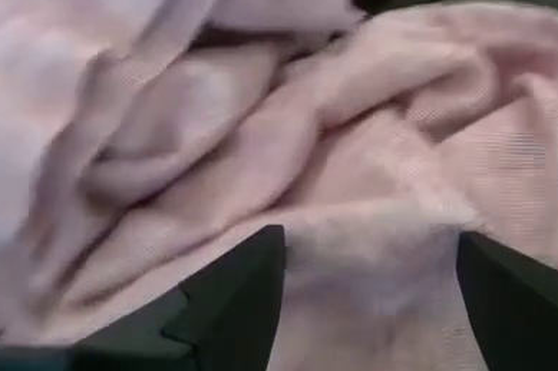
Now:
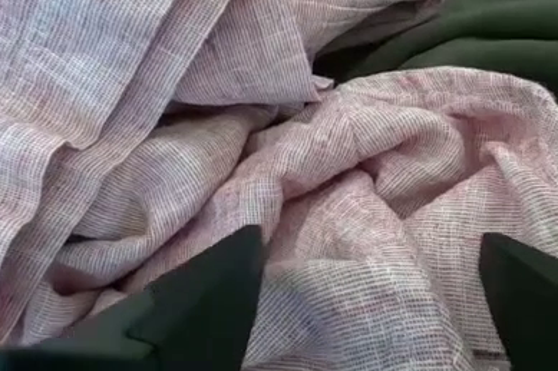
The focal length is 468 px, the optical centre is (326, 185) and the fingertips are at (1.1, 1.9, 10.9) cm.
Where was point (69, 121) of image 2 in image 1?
[105, 28]
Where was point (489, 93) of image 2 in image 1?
[526, 29]
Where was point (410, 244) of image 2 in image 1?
[440, 173]
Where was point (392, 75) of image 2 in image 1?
[427, 10]
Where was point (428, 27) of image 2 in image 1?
out of view
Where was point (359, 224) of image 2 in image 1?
[390, 155]
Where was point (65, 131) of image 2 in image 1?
[101, 38]
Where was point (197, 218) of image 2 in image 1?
[225, 145]
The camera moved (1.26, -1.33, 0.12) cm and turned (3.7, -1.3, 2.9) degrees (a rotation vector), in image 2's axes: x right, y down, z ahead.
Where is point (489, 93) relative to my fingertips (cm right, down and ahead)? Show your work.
Same point in image 1: (526, 29)
Lens distortion: small
Corrected for the turn = (526, 29) rotated by (-3.7, 1.3, -2.9) degrees = (527, 51)
Parallax in y = 51 - 93 = -42 px
Pixels from centre = 51 - 185 = -134 px
Depth = (focal length · move down - pixels from centre · move ahead) / parallax = (468 · (-1.33) - (-134) · 0.12) / (-42) = (-622.44 - (-16.08)) / (-42) = -606.36 / (-42) = 14.4 cm
Right of the camera = (x - centre x) · depth / focal length = (489 - 326) · 14.4 / 468 = 5.0 cm
Down from the camera = (y - centre y) · depth / focal length = (93 - 185) · 14.4 / 468 = -2.8 cm
Offset = (right, down, depth) - fingertips = (5.0, -2.8, 14.4) - (1.1, 1.9, 10.9) = (3.9, -4.7, 3.5) cm
Would the fingertips close on that exact spot? no
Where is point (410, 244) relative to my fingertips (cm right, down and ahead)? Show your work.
Same point in image 1: (440, 173)
Lens distortion: small
Corrected for the turn = (440, 173) rotated by (-3.7, 1.3, -2.9) degrees = (451, 197)
Parallax in y = 197 - 244 = -47 px
Pixels from centre = 197 - 185 = 12 px
Depth = (focal length · move down - pixels from centre · move ahead) / parallax = (468 · (-1.33) - 12 · 0.12) / (-47) = (-622.44 - 1.44) / (-47) = -623.88 / (-47) = 13.3 cm
Right of the camera = (x - centre x) · depth / focal length = (410 - 326) · 13.3 / 468 = 2.4 cm
Down from the camera = (y - centre y) · depth / focal length = (244 - 185) · 13.3 / 468 = 1.7 cm
Offset = (right, down, depth) - fingertips = (2.4, 1.7, 13.3) - (1.1, 1.9, 10.9) = (1.3, -0.2, 2.4) cm
Would the fingertips close on that exact spot? no
